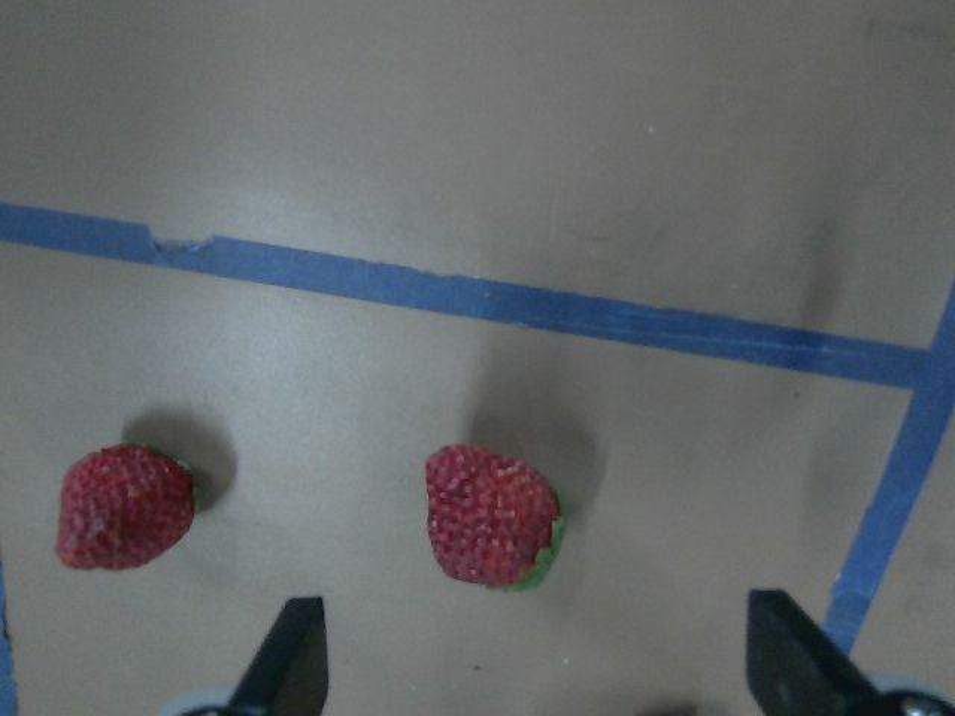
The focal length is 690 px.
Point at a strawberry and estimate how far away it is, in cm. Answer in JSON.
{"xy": [127, 507], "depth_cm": 16.5}
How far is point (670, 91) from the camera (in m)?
0.145
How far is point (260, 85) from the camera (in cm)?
15.4
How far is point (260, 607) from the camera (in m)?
0.202
